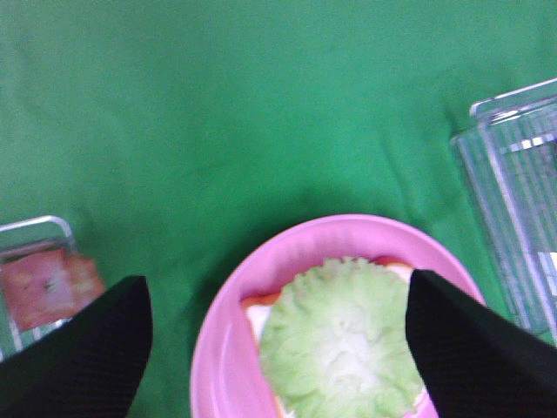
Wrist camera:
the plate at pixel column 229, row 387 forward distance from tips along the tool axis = 4.4 in
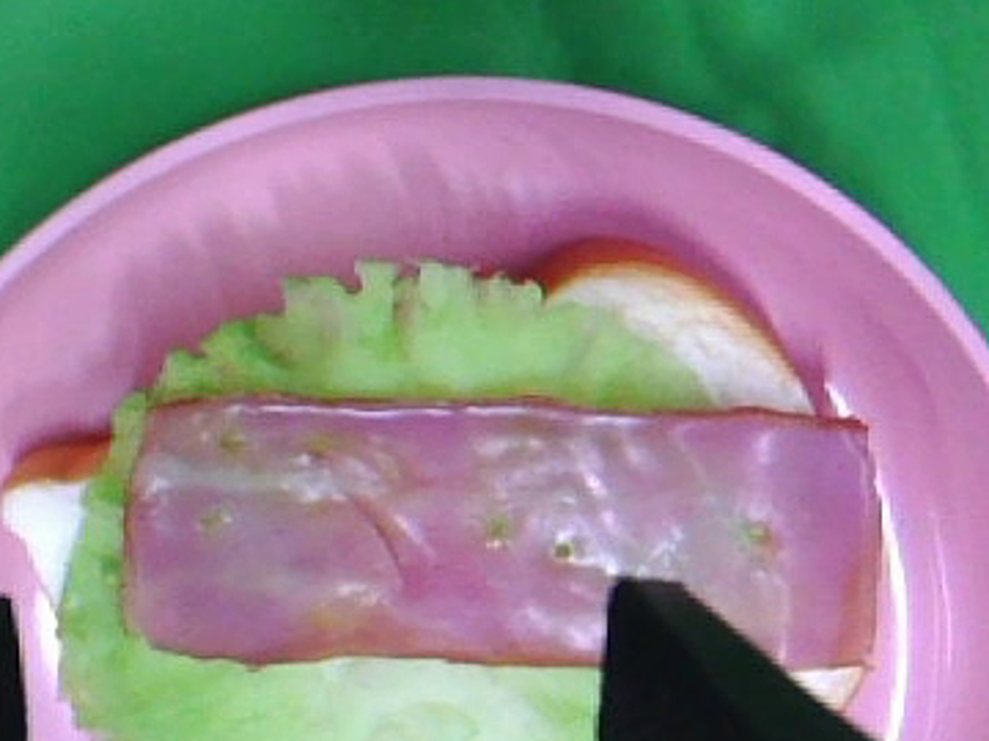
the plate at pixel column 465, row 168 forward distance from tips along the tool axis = 4.7 in
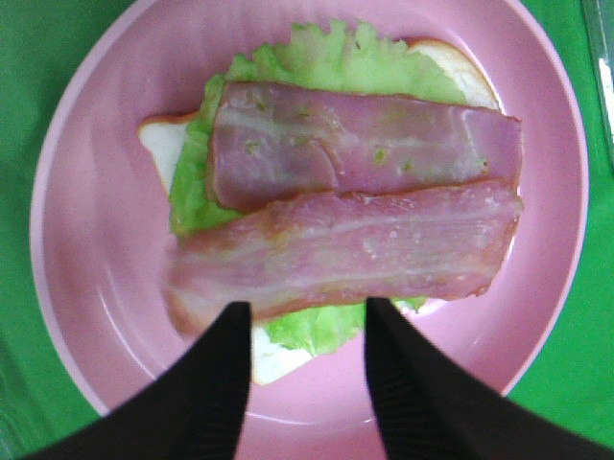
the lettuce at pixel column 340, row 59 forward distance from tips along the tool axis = 2.5 in
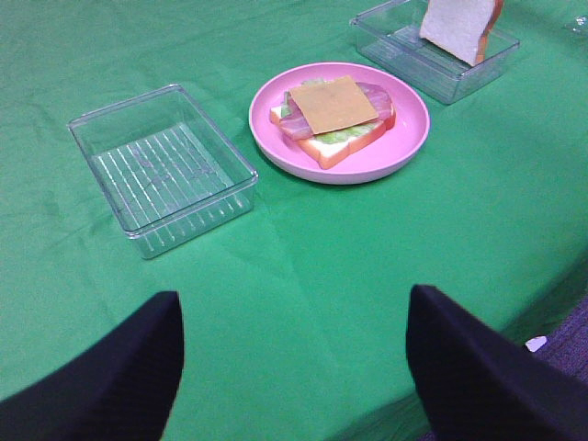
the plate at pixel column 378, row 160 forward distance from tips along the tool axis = 15.7 in
